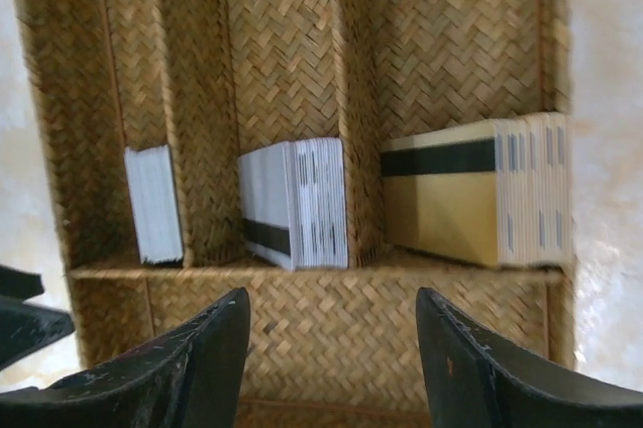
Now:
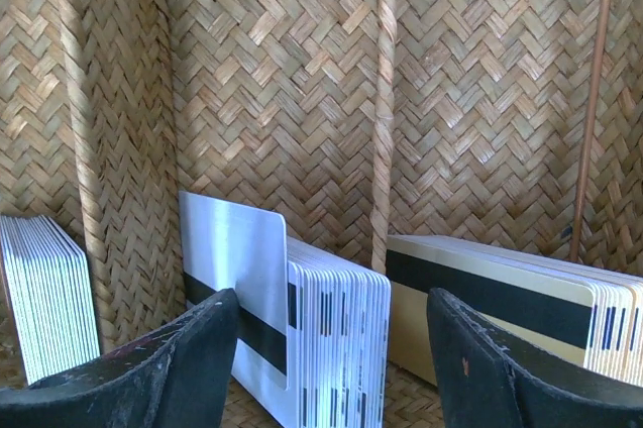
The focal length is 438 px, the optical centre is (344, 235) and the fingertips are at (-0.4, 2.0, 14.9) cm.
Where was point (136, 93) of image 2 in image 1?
[203, 54]
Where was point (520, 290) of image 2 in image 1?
[456, 146]
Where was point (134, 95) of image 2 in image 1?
[201, 55]
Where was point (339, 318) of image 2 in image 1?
[311, 171]
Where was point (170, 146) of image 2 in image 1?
[230, 96]
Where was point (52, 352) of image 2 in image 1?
[154, 241]
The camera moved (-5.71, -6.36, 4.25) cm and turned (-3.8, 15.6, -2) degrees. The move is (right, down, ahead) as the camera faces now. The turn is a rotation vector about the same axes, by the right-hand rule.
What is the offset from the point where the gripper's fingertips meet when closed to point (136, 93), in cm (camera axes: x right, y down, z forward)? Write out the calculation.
In image 1: (203, 54)
Lens distortion: small
With the camera's turn undone = (203, 54) rotated by (3.8, -15.6, 2) degrees = (55, -18)
Parallax in y = -18 − 93 = -111 px
Pixels from centre = -18 − 235 = -253 px
Depth = (focal length × move down − pixels from centre × move ahead) ÷ parallax = (438 × (-6.36) − (-253) × 4.25) ÷ (-111) = (-2785.68 − (-1075.25)) ÷ (-111) = -1710.43 ÷ (-111) = 15.4 cm
Right of the camera = (x − centre x) × depth ÷ focal length = (136 − 344) × 15.4 ÷ 438 = -7.3 cm
Down from the camera = (y − centre y) × depth ÷ focal length = (93 − 235) × 15.4 ÷ 438 = -5.0 cm
Offset = (right, down, depth) − fingertips = (-7.3, -5.0, 15.4) − (-0.4, 2.0, 14.9) = (-6.9, -7.0, 0.5) cm
If I closed now, would that point be between the fingertips? no
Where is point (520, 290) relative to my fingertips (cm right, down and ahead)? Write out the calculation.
In image 1: (456, 146)
Lens distortion: small
With the camera's turn undone = (456, 146) rotated by (3.8, -15.6, 2) degrees = (339, 120)
Parallax in x = 339 − 520 = -181 px
Pixels from centre = 339 − 344 = -5 px
Depth = (focal length × move right − pixels from centre × move ahead) ÷ parallax = (438 × (-5.71) − (-5) × 4.25) ÷ (-181) = (-2500.98 − (-21.25)) ÷ (-181) = -2479.73 ÷ (-181) = 13.7 cm
Right of the camera = (x − centre x) × depth ÷ focal length = (520 − 344) × 13.7 ÷ 438 = 5.5 cm
Down from the camera = (y − centre y) × depth ÷ focal length = (290 − 235) × 13.7 ÷ 438 = 1.7 cm
Offset = (right, down, depth) − fingertips = (5.5, 1.7, 13.7) − (-0.4, 2.0, 14.9) = (5.9, -0.3, -1.2) cm
If I closed now, would that point be between the fingertips? no
